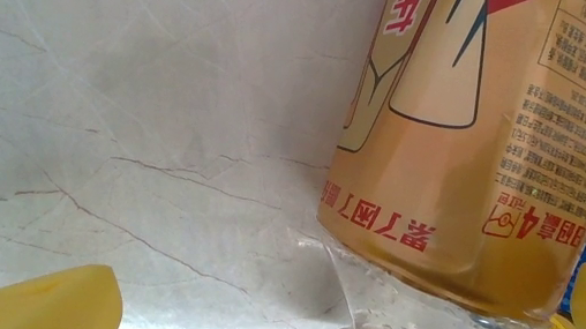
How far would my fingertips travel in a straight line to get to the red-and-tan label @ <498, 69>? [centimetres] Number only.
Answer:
5.5
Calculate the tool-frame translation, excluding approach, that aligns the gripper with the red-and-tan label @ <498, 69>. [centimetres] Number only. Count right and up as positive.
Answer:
[3.1, 4.1]
